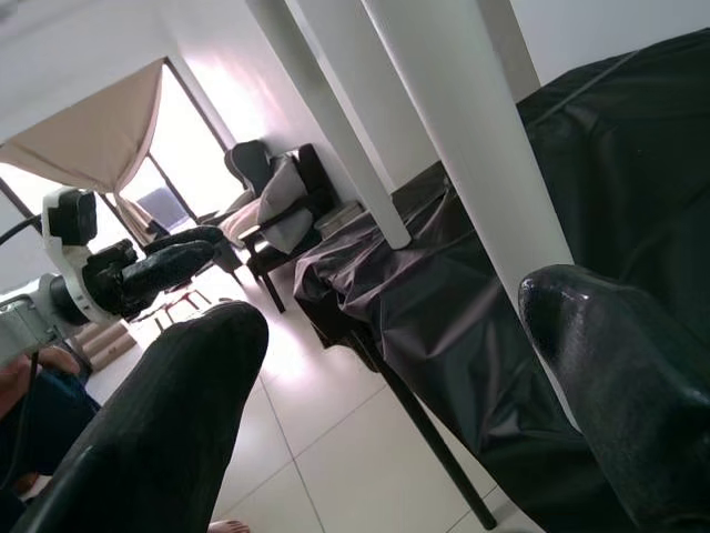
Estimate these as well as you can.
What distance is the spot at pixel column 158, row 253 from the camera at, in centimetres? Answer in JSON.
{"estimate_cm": 36}
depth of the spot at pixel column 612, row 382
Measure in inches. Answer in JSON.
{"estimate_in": 3}
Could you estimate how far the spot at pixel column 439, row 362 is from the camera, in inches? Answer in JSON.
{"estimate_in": 13}
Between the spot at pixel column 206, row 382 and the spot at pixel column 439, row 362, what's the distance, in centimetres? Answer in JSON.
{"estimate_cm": 27}
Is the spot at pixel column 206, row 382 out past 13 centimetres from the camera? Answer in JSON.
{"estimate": false}
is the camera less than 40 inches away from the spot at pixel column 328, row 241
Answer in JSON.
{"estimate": true}
